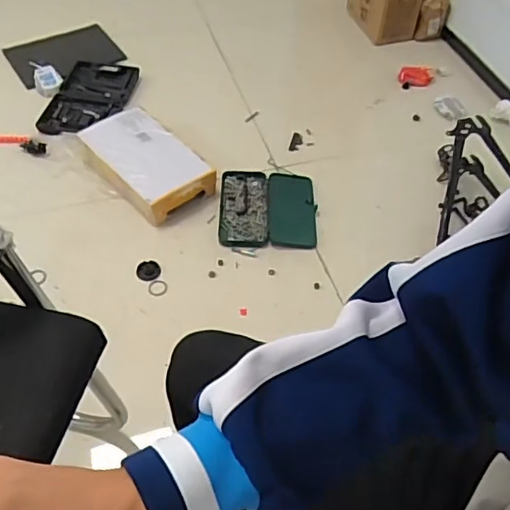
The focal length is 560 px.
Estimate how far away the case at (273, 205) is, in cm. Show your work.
Edges: (219, 210), (316, 210)
Physical size ≈ 25.0 cm
Size in pixels = 316 - 219 = 97 px
Depth = focal length · physical size / size in pixels = 560 · 25.0 / 97 = 144.3 cm
